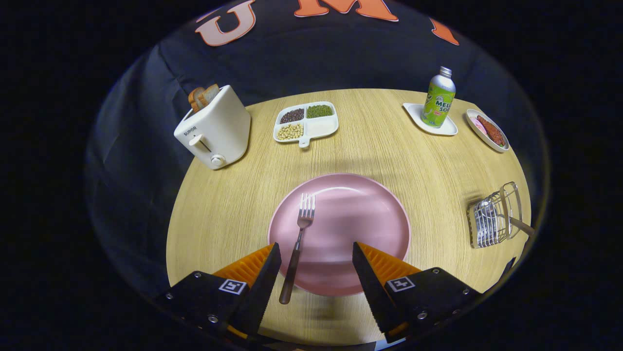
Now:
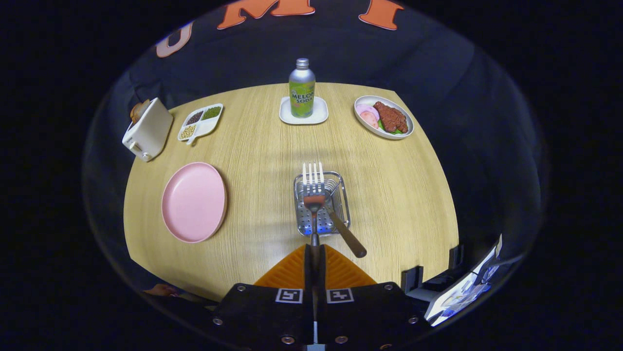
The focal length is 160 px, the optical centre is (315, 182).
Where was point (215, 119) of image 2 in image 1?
[331, 118]
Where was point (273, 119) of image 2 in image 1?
[408, 126]
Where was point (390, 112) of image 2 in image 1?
[491, 126]
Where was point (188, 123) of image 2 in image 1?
[283, 121]
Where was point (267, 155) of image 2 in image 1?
[426, 167]
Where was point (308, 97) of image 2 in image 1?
[449, 106]
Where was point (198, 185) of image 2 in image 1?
[342, 206]
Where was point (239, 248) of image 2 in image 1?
hidden
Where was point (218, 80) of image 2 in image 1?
[301, 80]
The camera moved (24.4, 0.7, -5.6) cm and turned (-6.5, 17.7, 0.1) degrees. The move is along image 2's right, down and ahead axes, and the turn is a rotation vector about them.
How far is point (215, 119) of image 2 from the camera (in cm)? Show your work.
In image 1: (331, 118)
Lens distortion: too large to triangulate
Estimated depth ≈ 39.1 cm
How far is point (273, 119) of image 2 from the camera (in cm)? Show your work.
In image 1: (408, 126)
Lens distortion: too large to triangulate
Estimated depth ≈ 41.6 cm
